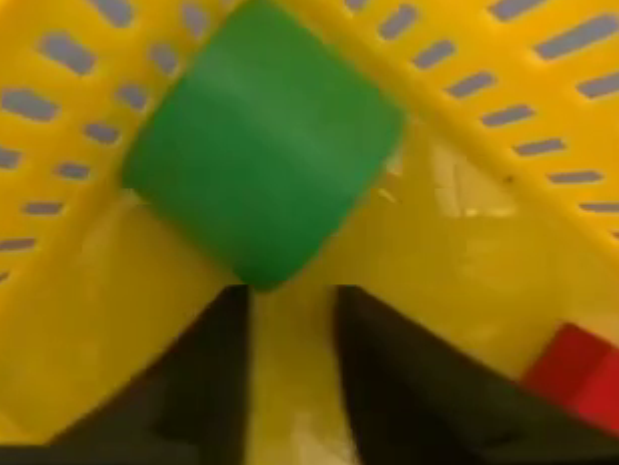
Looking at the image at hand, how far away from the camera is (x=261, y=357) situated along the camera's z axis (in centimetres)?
11.4

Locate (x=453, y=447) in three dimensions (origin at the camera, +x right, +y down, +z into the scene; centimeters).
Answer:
(1.3, 2.1, 6.5)

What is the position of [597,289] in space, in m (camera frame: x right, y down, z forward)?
(0.052, 0.010, 0.125)

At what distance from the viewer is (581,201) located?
11.8 centimetres

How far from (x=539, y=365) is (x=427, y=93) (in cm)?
5.3

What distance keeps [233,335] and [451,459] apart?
3.1cm

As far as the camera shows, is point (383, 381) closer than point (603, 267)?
Yes

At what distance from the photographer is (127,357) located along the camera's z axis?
110 millimetres

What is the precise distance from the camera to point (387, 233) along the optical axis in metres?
0.117

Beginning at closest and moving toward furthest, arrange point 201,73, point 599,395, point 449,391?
point 449,391 → point 201,73 → point 599,395

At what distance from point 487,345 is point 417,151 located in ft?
0.121

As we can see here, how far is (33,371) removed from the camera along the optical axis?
0.352 feet

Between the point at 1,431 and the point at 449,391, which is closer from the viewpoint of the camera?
the point at 449,391

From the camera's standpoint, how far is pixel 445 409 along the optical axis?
67 millimetres

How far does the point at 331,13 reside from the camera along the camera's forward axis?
10.9 cm

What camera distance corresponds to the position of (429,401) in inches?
2.74

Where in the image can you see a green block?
(263, 137)

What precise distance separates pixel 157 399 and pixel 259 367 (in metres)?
0.050
